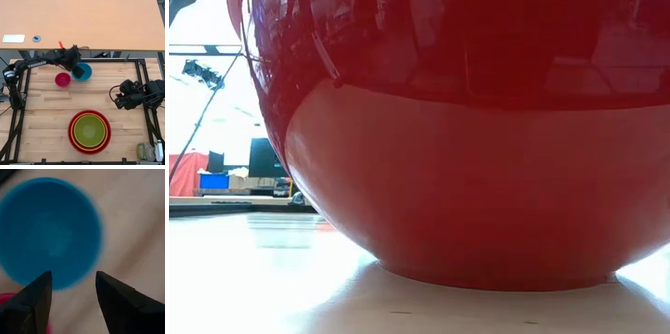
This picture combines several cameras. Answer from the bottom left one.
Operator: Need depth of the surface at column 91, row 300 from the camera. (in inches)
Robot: Approximately 10.8 in
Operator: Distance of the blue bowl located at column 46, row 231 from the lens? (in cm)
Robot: Approximately 24.3 cm
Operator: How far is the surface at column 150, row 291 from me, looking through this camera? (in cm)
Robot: Approximately 31.3 cm
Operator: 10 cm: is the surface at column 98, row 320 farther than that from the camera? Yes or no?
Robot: Yes
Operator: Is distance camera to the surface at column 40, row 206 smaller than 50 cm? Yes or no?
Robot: Yes
